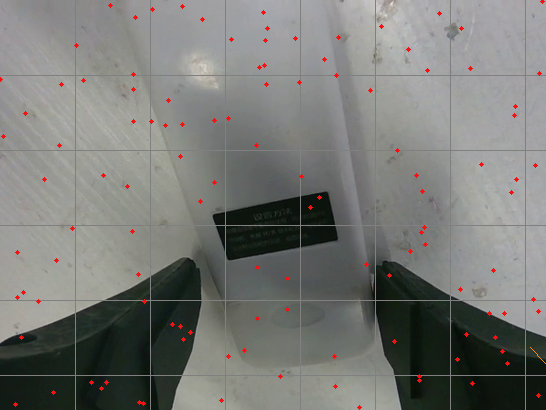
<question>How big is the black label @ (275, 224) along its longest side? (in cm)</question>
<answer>3.6 centimeters</answer>
